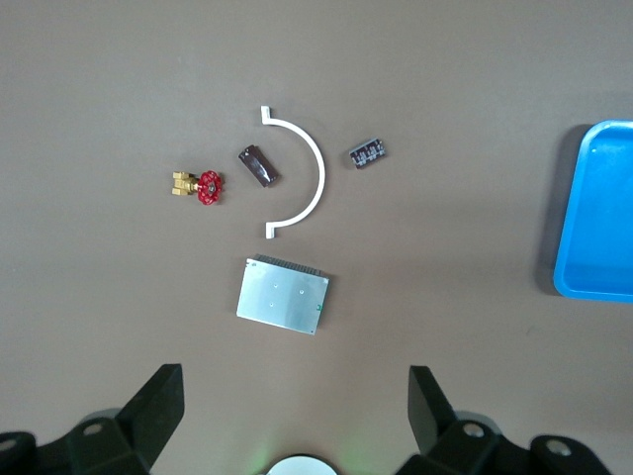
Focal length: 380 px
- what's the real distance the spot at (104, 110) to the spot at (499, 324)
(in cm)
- roughly 71.9 centimetres
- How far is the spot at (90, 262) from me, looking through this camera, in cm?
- roughly 64.7 centimetres
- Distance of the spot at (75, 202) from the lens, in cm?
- roughly 62.5 centimetres
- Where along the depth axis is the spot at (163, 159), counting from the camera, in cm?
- roughly 60.3 centimetres
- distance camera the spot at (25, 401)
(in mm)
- roughly 714 millimetres
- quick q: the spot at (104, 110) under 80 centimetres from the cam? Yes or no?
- yes
